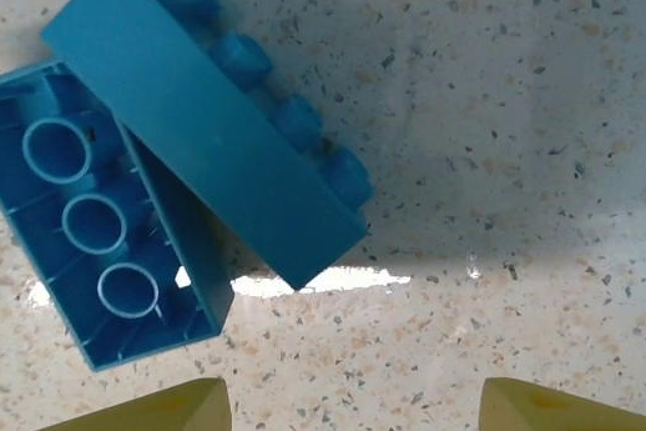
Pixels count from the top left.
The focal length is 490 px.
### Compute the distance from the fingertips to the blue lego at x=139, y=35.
76 mm

